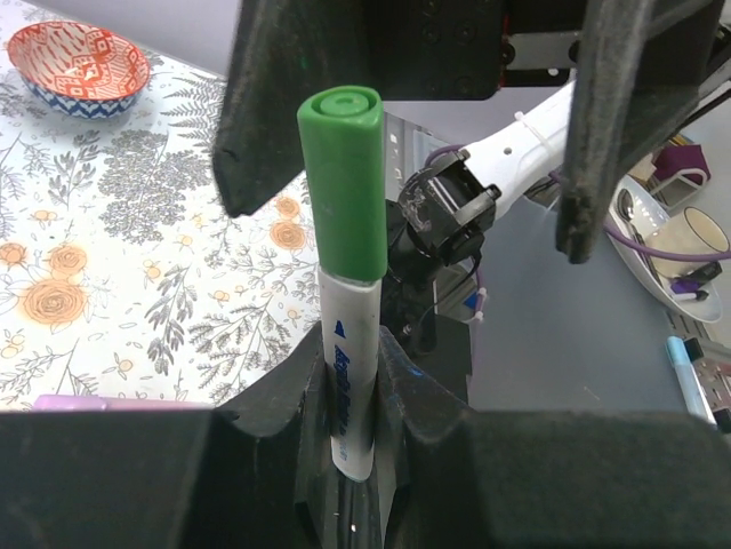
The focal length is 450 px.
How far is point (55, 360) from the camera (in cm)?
32.7
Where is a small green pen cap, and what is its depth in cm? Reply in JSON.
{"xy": [340, 119], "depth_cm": 5.9}
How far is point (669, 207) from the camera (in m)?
2.403
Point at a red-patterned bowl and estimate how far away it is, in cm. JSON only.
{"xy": [89, 73], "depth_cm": 46.7}
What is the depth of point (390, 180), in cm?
60.6
